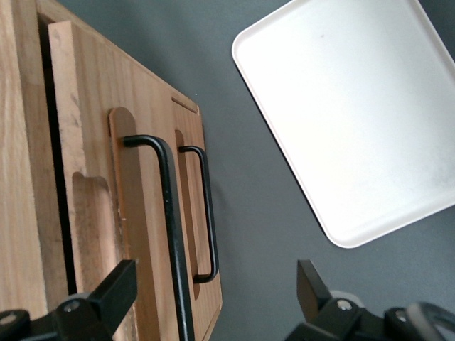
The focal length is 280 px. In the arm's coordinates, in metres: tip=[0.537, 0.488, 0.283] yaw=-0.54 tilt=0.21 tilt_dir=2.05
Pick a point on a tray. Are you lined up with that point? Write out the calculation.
Tray: at (350, 78)
Where the gripper would land: (258, 198)
Error right in the image ≈ 0.145 m
Error up in the image ≈ 0.186 m
Image right, in the arm's axes = (cos(yaw), sin(yaw)) = (cos(-0.54), sin(-0.54)) = (0.858, -0.514)
Image up, in the arm's axes = (-sin(yaw), cos(yaw)) = (0.514, 0.858)
Move = error right × image right + error up × image up = 0.145 × (0.858, -0.514) + 0.186 × (0.514, 0.858) = (0.220, 0.085) m
Target = tip + move = (0.537, 0.488) + (0.220, 0.085) = (0.757, 0.573) m
Distance to move = √(0.220² + 0.085²) = 0.236 m
Lined up (within 0.02 m)? 0.236 ≥ 0.02, so no
